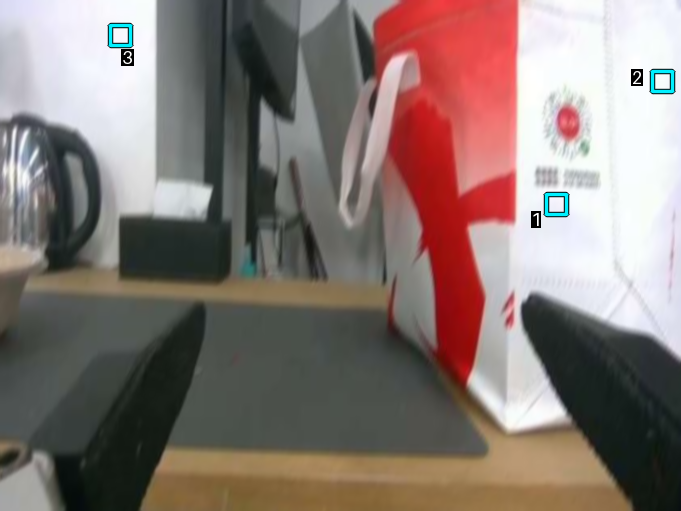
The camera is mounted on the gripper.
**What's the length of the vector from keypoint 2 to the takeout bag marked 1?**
118 millimetres

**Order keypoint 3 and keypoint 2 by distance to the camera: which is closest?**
Keypoint 2

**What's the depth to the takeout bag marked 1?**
316 millimetres

